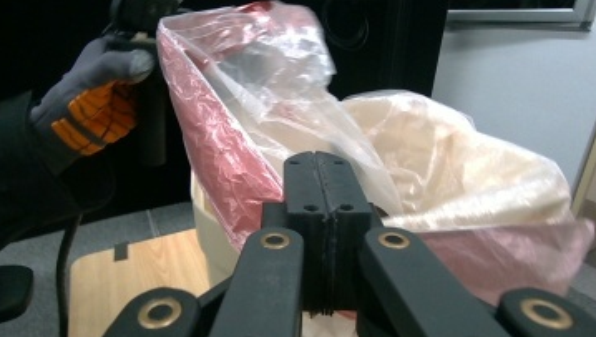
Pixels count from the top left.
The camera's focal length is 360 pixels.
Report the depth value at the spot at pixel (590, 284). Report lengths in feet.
~4.7ft.
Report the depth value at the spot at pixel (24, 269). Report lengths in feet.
~1.5ft.
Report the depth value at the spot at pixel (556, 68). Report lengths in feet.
~4.4ft.
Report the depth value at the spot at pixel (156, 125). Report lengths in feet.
~1.1ft.
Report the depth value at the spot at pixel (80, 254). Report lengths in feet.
~4.6ft.
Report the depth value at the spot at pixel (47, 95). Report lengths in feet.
~0.9ft.
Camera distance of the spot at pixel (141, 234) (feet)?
~5.0ft.
